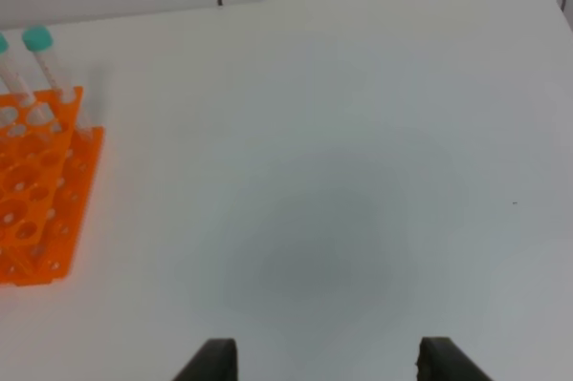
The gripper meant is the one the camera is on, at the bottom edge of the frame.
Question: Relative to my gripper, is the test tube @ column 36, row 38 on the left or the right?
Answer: Going by the photo, left.

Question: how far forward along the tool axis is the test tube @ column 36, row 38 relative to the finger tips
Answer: Roughly 379 mm ahead of the tips.

